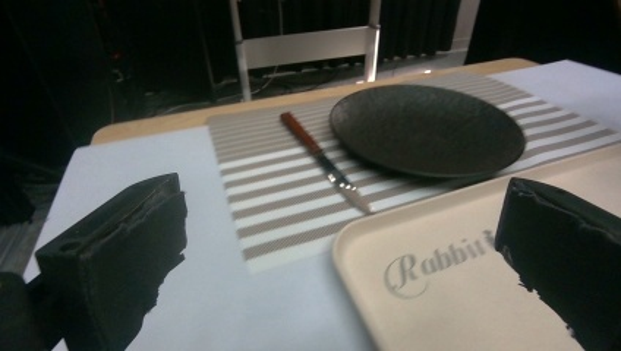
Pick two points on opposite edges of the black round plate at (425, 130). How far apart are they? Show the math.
True size ~ 20.1 cm
Edge pixels: (329, 119), (523, 143)
Size in the image = sqrt((523 - 329)**2 + (143 - 119)**2) = 195 px
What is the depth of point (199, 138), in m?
0.39
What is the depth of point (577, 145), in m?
0.35
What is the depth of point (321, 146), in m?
0.36
